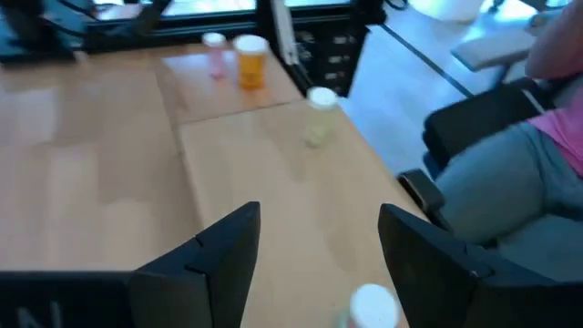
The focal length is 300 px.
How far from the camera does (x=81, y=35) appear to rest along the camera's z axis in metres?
0.460

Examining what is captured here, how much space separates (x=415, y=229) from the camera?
82 millimetres

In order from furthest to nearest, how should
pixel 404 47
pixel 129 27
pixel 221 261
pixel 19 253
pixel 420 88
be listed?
pixel 404 47 → pixel 420 88 → pixel 129 27 → pixel 19 253 → pixel 221 261

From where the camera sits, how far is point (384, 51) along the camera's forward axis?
2.300 m

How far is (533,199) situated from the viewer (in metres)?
0.570

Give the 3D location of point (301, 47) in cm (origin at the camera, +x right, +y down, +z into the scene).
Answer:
(1.5, -26.1, 64.5)

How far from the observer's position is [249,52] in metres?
0.423

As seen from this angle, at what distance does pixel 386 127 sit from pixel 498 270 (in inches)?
67.53

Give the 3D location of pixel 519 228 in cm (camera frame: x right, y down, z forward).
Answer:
(46.6, 12.6, 60.2)

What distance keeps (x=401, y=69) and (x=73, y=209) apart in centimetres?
222.7

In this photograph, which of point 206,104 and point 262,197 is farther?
point 206,104

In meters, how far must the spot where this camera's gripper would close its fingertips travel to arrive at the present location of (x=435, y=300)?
0.048

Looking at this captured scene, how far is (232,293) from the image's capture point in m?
0.077

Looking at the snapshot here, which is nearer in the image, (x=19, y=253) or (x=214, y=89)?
(x=19, y=253)

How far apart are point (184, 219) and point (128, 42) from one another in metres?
0.364

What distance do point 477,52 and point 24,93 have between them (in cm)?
96.9

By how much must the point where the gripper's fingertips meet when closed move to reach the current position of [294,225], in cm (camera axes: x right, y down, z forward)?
(-1.0, 3.3, 15.4)

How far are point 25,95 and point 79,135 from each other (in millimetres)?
122

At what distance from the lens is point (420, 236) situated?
7.7 centimetres

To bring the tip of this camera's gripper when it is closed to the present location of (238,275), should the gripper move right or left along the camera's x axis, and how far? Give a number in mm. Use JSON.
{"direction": "left", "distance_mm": 25}

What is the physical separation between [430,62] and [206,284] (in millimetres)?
2567

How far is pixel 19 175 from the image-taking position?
0.318m

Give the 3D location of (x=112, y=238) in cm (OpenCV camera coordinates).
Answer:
(-17.7, 6.9, 28.4)

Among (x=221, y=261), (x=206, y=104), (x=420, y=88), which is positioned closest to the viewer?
(x=221, y=261)

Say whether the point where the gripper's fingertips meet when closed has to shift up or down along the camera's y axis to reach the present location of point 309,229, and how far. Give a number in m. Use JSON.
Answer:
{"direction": "down", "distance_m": 0.036}

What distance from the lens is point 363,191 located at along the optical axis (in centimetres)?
29.5

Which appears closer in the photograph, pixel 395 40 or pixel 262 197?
pixel 262 197
